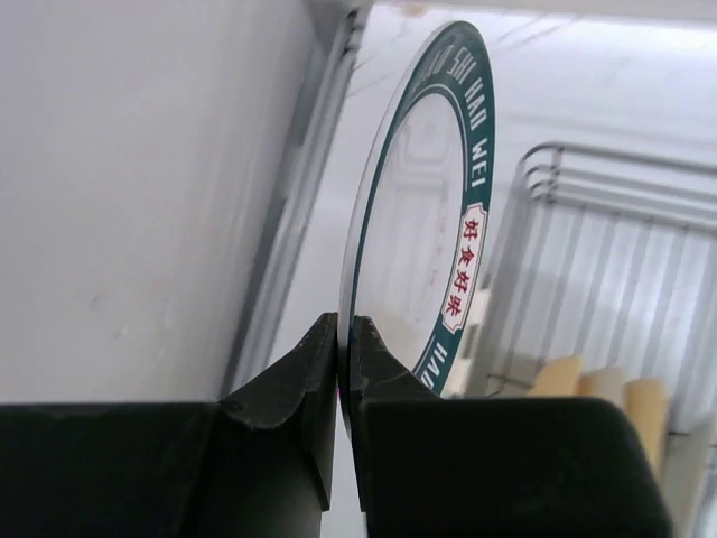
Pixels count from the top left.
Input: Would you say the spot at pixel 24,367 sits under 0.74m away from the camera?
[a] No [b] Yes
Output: b
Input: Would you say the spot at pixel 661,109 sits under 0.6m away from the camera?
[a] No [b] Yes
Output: b
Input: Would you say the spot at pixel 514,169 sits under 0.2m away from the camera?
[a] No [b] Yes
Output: a
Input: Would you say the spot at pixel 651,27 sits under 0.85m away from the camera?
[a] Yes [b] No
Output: a
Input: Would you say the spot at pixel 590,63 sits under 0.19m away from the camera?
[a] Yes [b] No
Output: b
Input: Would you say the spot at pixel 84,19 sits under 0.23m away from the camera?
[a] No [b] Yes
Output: a
